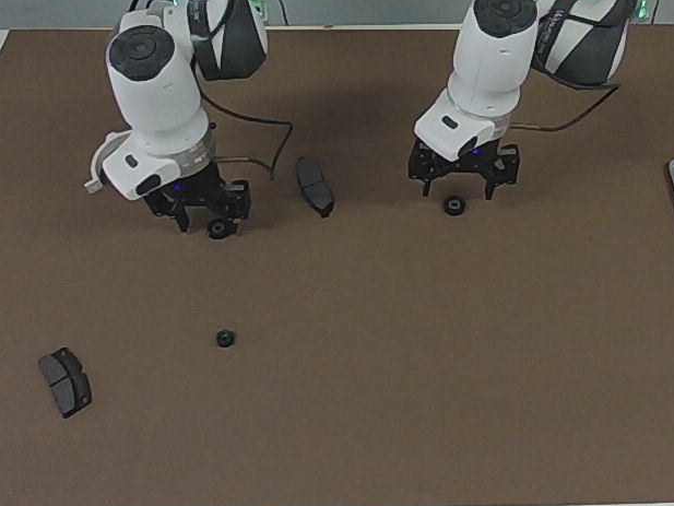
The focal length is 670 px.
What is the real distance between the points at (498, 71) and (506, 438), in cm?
45.0
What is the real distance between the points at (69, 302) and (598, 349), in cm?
72.2
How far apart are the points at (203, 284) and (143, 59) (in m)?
0.366
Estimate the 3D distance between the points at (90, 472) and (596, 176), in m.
0.801
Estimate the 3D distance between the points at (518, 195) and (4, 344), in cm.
74.1
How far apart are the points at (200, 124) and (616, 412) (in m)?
0.626
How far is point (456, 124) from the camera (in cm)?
79.5
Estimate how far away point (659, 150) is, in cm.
108.4
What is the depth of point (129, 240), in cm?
97.7
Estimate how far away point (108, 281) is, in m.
0.939
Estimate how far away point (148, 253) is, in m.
0.966
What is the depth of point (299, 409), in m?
0.844
